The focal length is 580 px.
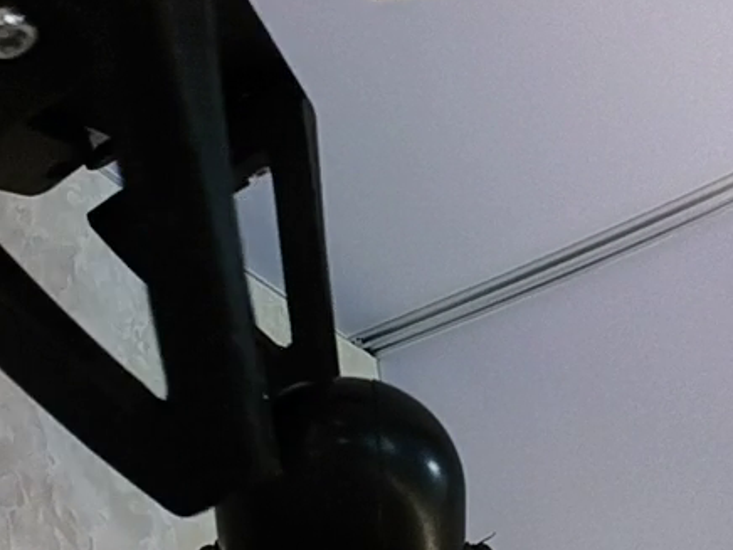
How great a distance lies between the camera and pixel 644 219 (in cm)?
69.2

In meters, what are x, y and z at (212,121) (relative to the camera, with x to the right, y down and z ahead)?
(-0.017, -0.018, 0.062)

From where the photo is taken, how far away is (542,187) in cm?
63.0

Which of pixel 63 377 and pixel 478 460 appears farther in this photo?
pixel 478 460

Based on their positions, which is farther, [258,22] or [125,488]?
[125,488]

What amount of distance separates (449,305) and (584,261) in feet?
0.639

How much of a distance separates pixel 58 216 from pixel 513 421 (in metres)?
0.561

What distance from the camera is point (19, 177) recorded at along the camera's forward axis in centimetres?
10.6

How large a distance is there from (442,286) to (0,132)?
721 mm

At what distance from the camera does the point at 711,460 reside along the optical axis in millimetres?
538

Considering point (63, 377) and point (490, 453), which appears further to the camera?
point (490, 453)

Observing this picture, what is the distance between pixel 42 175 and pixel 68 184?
0.348 metres

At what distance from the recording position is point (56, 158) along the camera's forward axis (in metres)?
0.109

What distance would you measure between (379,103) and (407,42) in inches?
2.66

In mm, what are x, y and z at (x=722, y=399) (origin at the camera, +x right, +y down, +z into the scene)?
(409, 141, 562)

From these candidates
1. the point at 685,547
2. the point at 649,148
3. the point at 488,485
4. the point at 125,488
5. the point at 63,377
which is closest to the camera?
the point at 63,377

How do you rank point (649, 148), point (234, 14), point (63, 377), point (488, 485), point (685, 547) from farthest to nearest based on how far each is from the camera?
point (488, 485), point (649, 148), point (685, 547), point (234, 14), point (63, 377)

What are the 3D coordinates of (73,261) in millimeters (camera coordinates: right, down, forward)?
(-219, -10, 390)

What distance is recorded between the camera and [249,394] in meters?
0.064

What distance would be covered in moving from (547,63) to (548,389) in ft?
1.290

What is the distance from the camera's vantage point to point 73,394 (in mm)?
63

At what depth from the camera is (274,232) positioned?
61.5cm

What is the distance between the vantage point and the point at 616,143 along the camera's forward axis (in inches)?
22.95
